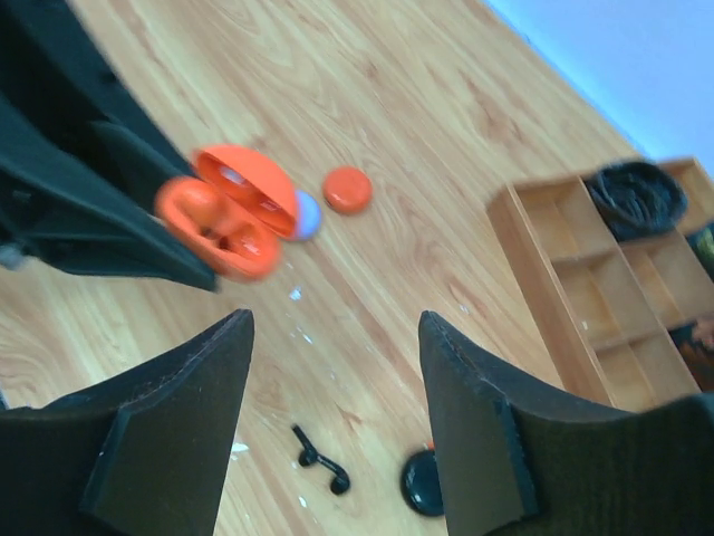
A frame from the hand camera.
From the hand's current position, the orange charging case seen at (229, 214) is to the left.
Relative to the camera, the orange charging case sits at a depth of 6 in.
